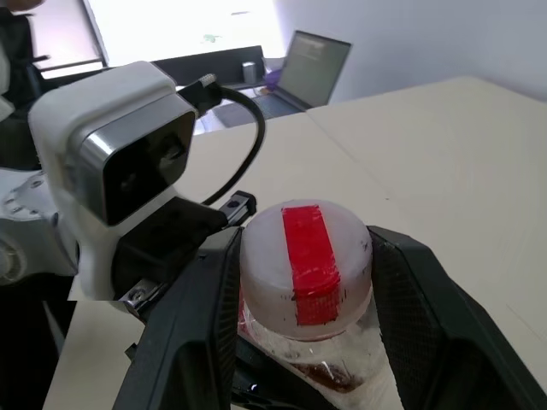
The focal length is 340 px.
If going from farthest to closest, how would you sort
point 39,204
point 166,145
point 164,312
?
point 39,204
point 166,145
point 164,312

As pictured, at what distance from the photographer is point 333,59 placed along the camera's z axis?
2.965ft

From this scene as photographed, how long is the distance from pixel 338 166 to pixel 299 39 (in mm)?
665

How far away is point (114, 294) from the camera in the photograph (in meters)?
0.15

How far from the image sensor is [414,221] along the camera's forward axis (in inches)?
14.78

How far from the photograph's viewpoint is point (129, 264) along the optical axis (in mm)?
139

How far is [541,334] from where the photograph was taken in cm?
25.7

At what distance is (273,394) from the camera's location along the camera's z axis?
0.12 m

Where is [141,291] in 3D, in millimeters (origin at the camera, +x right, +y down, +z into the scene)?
(-49, 34, 130)

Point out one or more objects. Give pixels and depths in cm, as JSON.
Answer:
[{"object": "whitish cap", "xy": [307, 264], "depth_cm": 8.3}]

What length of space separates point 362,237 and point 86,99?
0.09 meters

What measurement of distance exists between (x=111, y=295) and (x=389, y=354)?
12.5cm

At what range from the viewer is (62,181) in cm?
11.1

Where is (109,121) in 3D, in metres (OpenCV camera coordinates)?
(-0.048, -0.025, 0.100)

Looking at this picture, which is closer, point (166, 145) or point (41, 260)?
point (166, 145)

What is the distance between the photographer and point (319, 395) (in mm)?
115

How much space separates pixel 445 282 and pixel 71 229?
0.14 m

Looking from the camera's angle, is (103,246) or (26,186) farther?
(26,186)
